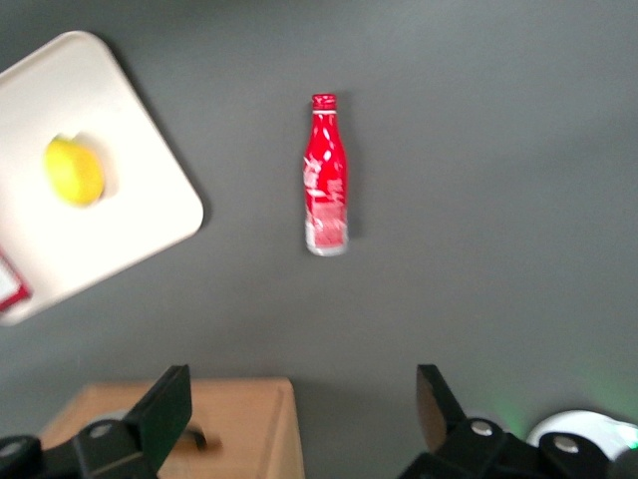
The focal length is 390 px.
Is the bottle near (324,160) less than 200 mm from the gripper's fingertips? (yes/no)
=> No
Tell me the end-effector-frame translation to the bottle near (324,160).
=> Right by 9 mm, up by 107 mm, forward by 295 mm
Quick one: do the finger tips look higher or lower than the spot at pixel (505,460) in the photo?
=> Higher
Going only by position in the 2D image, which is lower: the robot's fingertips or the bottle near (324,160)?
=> The robot's fingertips
